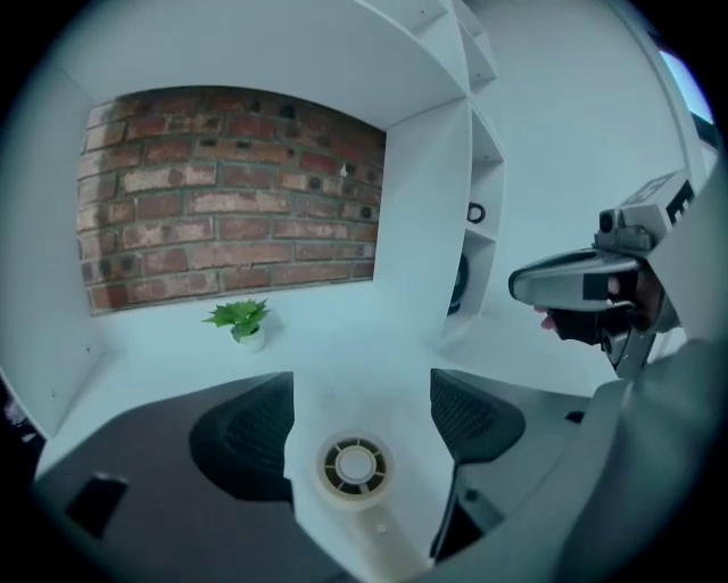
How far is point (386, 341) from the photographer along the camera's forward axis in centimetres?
36.9

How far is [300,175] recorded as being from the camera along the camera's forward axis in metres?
0.380

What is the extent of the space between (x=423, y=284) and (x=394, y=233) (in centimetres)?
14.8

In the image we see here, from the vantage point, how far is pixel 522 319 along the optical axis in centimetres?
46.1

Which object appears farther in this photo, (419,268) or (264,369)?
(419,268)

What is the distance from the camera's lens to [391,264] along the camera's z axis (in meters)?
0.438

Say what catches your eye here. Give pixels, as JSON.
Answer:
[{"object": "fan", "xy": [355, 465]}]

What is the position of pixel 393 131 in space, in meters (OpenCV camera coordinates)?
(0.079, -0.419, 0.359)

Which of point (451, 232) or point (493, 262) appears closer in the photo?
point (451, 232)

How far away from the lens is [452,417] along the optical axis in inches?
2.36

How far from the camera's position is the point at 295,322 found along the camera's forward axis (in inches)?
15.48

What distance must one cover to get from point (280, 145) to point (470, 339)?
67.7cm

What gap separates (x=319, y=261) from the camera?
489mm

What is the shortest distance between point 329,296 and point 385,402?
0.283m

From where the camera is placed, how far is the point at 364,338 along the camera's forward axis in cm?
37.2

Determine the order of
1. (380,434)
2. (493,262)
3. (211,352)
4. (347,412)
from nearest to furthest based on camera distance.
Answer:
(380,434)
(347,412)
(211,352)
(493,262)

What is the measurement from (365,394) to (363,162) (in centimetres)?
60.0

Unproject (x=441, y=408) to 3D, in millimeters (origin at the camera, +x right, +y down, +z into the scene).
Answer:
(38, 57, 69)
